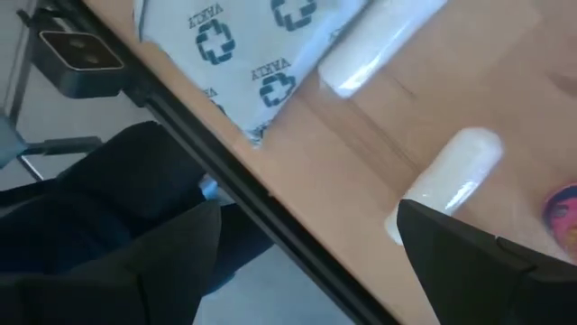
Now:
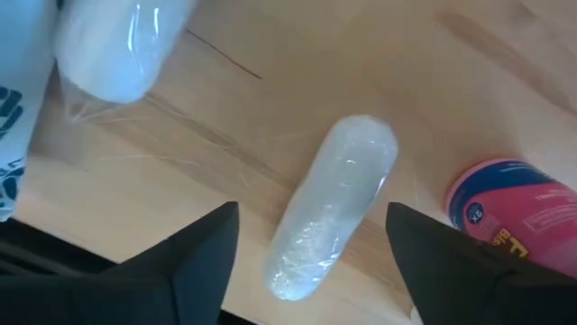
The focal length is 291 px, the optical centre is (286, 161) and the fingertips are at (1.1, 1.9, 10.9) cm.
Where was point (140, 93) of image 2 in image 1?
[349, 94]
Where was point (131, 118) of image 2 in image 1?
[331, 110]
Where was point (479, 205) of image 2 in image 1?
[566, 207]
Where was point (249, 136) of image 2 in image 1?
[399, 132]
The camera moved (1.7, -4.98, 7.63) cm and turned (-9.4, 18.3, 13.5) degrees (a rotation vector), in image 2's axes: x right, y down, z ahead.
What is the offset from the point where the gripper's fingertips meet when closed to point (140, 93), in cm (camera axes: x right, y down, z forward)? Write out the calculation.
Same point in image 1: (349, 94)
Lens distortion: small
Corrected for the turn = (349, 94) rotated by (9.4, -18.3, -13.5) degrees = (232, 40)
Disparity in x = 232 - 140 = 92 px
Pixels from centre = 232 - 286 = -54 px
Depth = (focal length · move right - pixels from centre · move ahead) / disparity = (291 · 1.7 - (-54) · 7.63) / 92 = (494.7 - (-412.02)) / 92 = 906.72 / 92 = 9.9 cm
Right of the camera = (x - centre x) · depth / focal length = (140 - 286) · 9.9 / 291 = -5.0 cm
Down from the camera = (y - centre y) · depth / focal length = (93 - 161) · 9.9 / 291 = -2.3 cm
Offset = (right, down, depth) - fingertips = (-5.0, -2.3, 9.9) - (1.1, 1.9, 10.9) = (-6.1, -4.2, -1.0) cm
Between the fingers? no
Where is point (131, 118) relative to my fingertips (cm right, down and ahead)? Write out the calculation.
Same point in image 1: (331, 110)
Lens distortion: small
Corrected for the turn = (331, 110) rotated by (9.4, -18.3, -13.5) degrees = (218, 60)
Disparity in x = 218 - 131 = 87 px
Pixels from centre = 218 - 286 = -68 px
Depth = (focal length · move right - pixels from centre · move ahead) / disparity = (291 · 1.7 - (-68) · 7.63) / 87 = (494.7 - (-518.84)) / 87 = 1013.54 / 87 = 11.6 cm
Right of the camera = (x - centre x) · depth / focal length = (131 - 286) · 11.6 / 291 = -6.2 cm
Down from the camera = (y - centre y) · depth / focal length = (118 - 161) · 11.6 / 291 = -1.7 cm
Offset = (right, down, depth) - fingertips = (-6.2, -1.7, 11.6) - (1.1, 1.9, 10.9) = (-7.3, -3.6, 0.7) cm
Between the fingers? no
